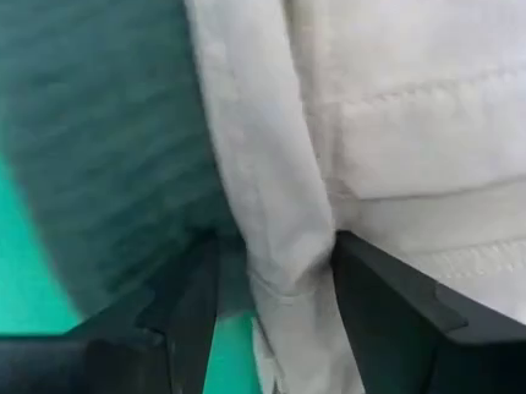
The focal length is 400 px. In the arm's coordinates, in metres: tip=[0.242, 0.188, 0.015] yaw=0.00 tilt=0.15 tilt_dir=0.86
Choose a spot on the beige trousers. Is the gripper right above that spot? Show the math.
Beige trousers: pixel (279, 240)
Where the gripper would land: (280, 251)
Offset right in the picture ≈ -0.002 m
Offset up in the picture ≈ 0.007 m
Picture right, in the arm's axes = (cos(yaw), sin(yaw)) = (cos(0.00), sin(0.00)) = (1.000, 0.000)
Picture up, in the arm's axes = (-sin(yaw), cos(yaw)) = (0.000, 1.000)
Move = offset right × picture right + offset up × picture up = -0.002 × (1.000, 0.000) + 0.007 × (0.000, 1.000) = (-0.002, 0.007) m
New position = tip + move = (0.242, 0.188) + (-0.002, 0.007) = (0.240, 0.195) m
Length of the move = √((-0.002)² + 0.007²) = 0.007 m
Lined up (within 0.02 m)? 0.007 < 0.02, so yes
